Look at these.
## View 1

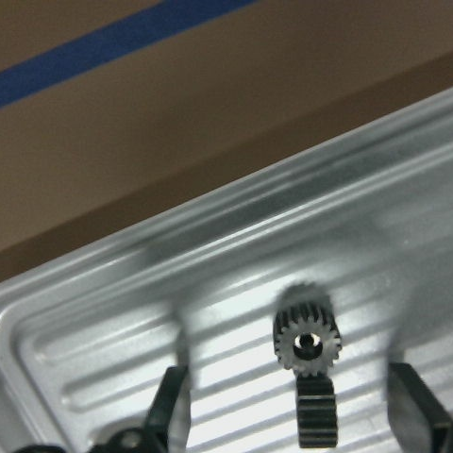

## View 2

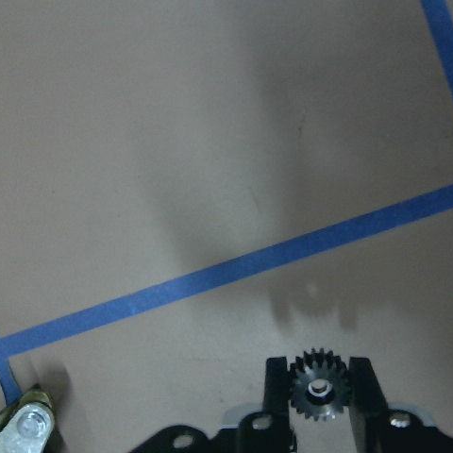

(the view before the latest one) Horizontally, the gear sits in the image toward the right.
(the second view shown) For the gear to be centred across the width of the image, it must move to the left.
